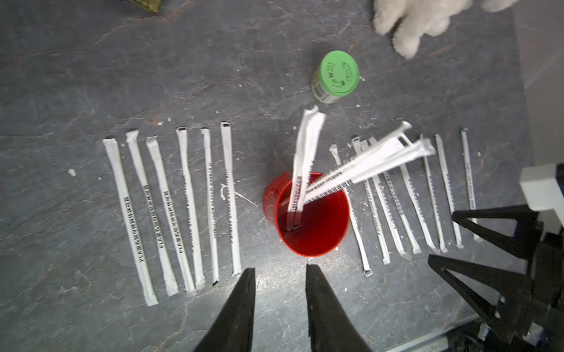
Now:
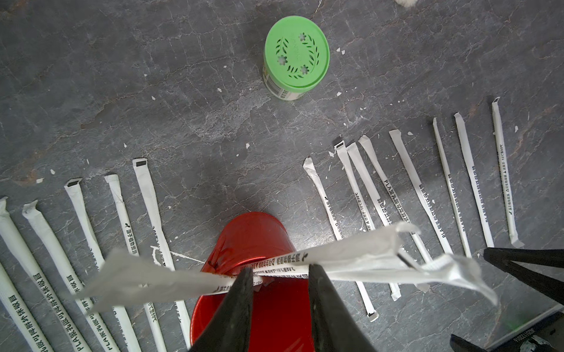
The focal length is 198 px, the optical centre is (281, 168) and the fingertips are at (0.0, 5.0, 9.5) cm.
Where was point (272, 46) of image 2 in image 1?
[325, 65]
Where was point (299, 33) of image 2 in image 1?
[341, 61]
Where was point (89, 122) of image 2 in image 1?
[198, 92]
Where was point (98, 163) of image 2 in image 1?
[198, 120]
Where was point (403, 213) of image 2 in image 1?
[395, 197]
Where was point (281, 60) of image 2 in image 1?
[329, 75]
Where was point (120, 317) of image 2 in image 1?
[193, 229]
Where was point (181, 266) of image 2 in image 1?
[238, 202]
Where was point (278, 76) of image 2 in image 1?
[327, 83]
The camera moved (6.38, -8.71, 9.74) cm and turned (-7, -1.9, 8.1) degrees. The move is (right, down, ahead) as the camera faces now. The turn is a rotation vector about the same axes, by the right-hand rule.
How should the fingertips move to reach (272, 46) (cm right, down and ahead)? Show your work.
In image 1: (325, 65)
Lens distortion: small
With the camera's turn undone = (325, 65) rotated by (7, 1.9, -8.1) degrees = (318, 25)
Parallax in x = 318 - 272 = 46 px
Pixels from centre = 318 - 281 = 37 px
Depth = (focal length * move right - pixels from centre * move ahead) / parallax = (198 * 6.38 - 37 * 9.74) / 46 = (1263.24 - 360.38) / 46 = 902.86 / 46 = 19.6 cm
Right of the camera ~ -0.9 cm
Down from the camera ~ -11.3 cm
From the fingertips = (right, down, depth) - fingertips = (-0.9, -11.3, 19.6) - (0.0, 5.0, 9.5) = (-0.9, -16.3, 10.1) cm
Would the fingertips close on that exact spot? no
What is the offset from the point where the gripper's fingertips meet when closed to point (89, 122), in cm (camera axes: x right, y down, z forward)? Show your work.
In image 1: (198, 92)
Lens distortion: small
With the camera's turn undone = (198, 92) rotated by (7, 1.9, -8.1) degrees = (190, 77)
Parallax in x = 190 - 89 = 101 px
Pixels from centre = 190 - 281 = -91 px
Depth = (focal length * move right - pixels from centre * move ahead) / parallax = (198 * 6.38 - (-91) * 9.74) / 101 = (1263.24 - (-886.34)) / 101 = 2149.58 / 101 = 21.3 cm
Right of the camera ~ -20.8 cm
Down from the camera ~ -4.6 cm
From the fingertips = (right, down, depth) - fingertips = (-20.8, -4.6, 21.3) - (0.0, 5.0, 9.5) = (-20.8, -9.6, 11.8) cm
Would the fingertips close on that exact spot? no
